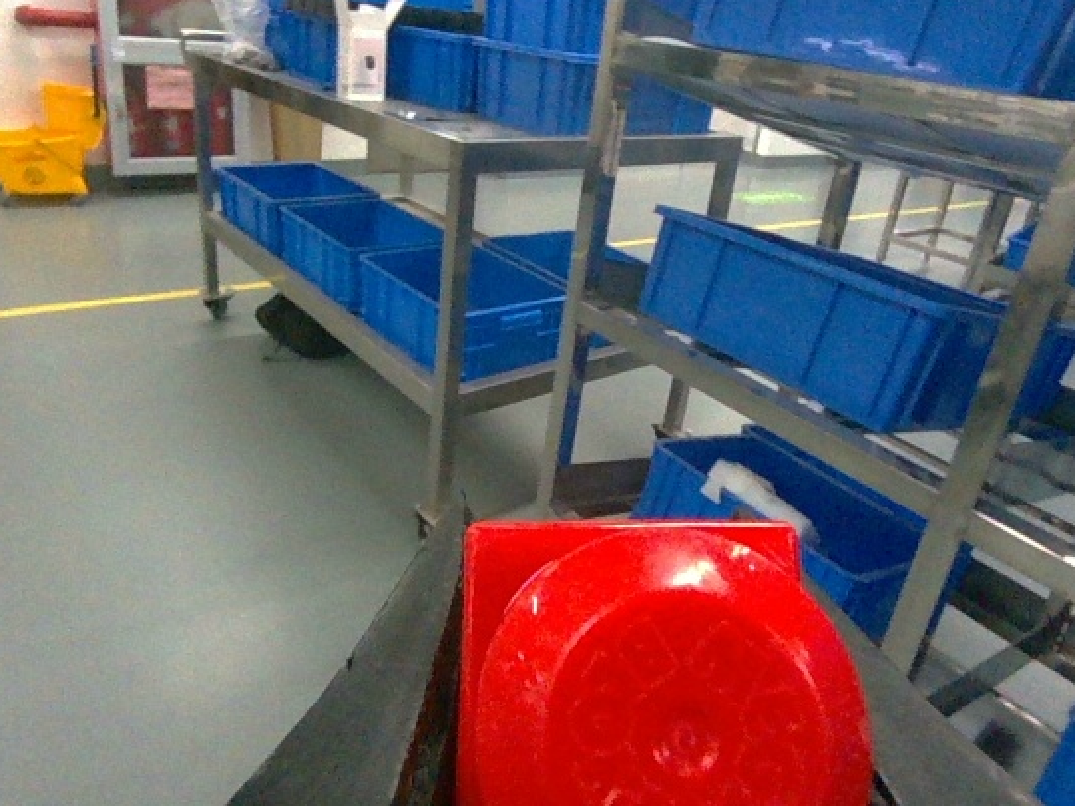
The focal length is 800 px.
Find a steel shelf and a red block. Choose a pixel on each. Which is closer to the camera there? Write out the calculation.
Steel shelf: at (1072, 229), depth ≈ 74.4 cm
Red block: at (663, 677), depth ≈ 6.3 cm
Depths: 6.3 < 74.4
Answer: red block
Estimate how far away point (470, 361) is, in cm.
164.3
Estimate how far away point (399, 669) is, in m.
0.069
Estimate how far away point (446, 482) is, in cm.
169.5
